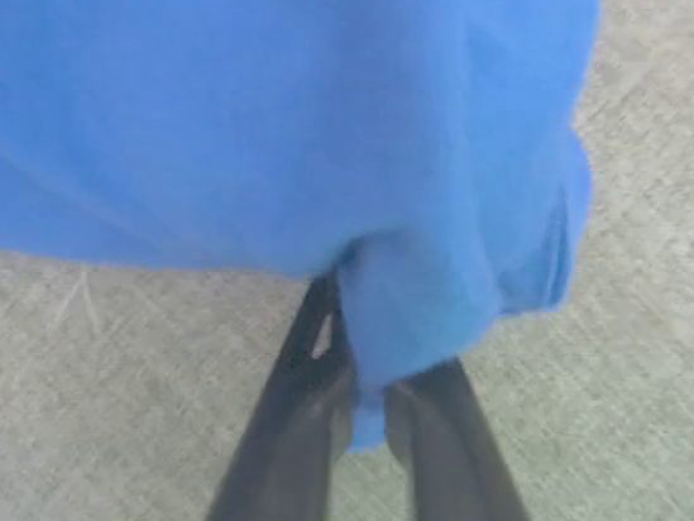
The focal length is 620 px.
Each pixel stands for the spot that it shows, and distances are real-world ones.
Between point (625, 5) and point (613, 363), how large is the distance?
0.207 feet

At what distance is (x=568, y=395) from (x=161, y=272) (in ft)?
0.240

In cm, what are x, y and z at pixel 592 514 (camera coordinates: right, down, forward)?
(4.3, 4.4, 11.0)

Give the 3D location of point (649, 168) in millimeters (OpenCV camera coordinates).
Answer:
(53, -16, 108)

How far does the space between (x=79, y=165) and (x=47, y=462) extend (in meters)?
0.052

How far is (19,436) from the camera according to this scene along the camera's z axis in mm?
110

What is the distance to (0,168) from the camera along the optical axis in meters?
0.103

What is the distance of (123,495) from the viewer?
0.362 ft

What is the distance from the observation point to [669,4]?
0.108 meters

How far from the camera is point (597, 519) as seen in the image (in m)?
0.110

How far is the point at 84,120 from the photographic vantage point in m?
0.098

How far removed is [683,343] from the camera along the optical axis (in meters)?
0.109

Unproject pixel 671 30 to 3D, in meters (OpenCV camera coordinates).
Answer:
(0.058, -0.041, 0.108)

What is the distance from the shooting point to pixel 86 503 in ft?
0.363

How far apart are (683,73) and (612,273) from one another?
3.8 cm

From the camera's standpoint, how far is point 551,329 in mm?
108
